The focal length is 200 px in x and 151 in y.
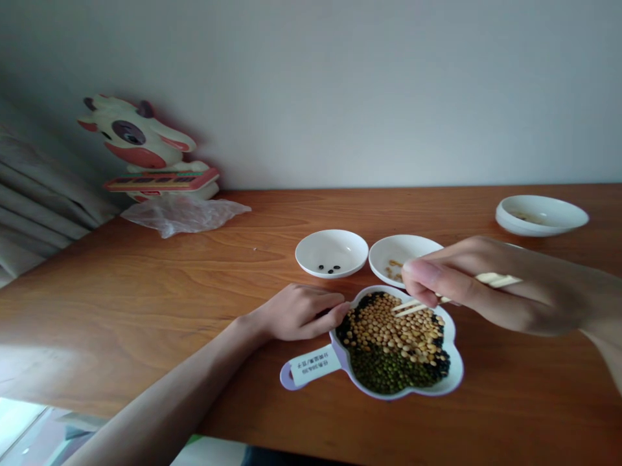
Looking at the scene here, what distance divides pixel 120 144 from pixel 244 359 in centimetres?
63.4

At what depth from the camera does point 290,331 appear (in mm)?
237

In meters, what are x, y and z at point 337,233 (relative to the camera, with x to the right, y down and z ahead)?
(0.047, 0.001, 0.342)

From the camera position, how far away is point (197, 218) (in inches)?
20.15

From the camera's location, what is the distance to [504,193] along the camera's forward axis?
1.420ft

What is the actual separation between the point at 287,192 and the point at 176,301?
440mm

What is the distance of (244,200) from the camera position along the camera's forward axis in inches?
24.08

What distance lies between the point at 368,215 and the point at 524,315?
0.376 meters

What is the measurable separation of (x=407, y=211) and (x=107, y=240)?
2.438 ft

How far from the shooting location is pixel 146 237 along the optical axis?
52.7 centimetres

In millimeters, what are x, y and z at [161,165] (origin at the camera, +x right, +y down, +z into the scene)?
(-374, -226, 541)

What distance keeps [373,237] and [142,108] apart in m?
0.579

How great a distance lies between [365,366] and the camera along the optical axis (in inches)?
8.44

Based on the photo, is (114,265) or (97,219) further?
(97,219)

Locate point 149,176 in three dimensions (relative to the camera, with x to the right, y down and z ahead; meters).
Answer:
(-0.422, -0.198, 0.570)

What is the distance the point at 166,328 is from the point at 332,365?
0.257 m

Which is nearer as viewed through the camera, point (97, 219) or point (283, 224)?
point (283, 224)

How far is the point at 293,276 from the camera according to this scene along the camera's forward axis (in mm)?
352

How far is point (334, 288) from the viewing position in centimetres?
31.5

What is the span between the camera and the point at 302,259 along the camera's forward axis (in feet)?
1.151
